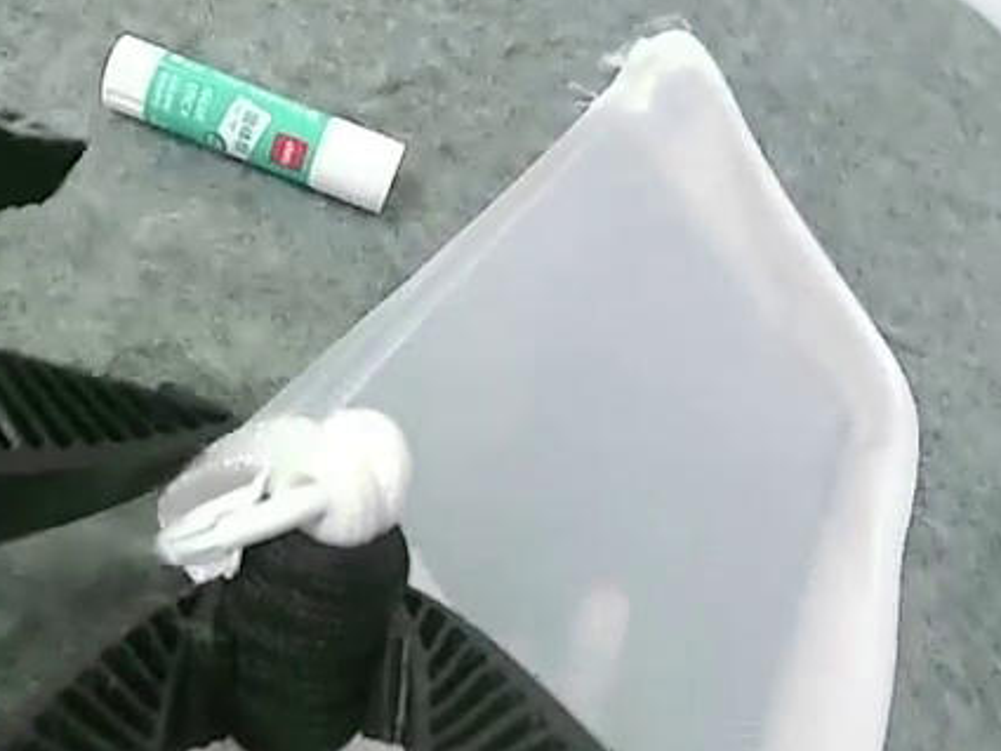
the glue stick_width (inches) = 0.8
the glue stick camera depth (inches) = 11.7
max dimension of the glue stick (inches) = 3.4
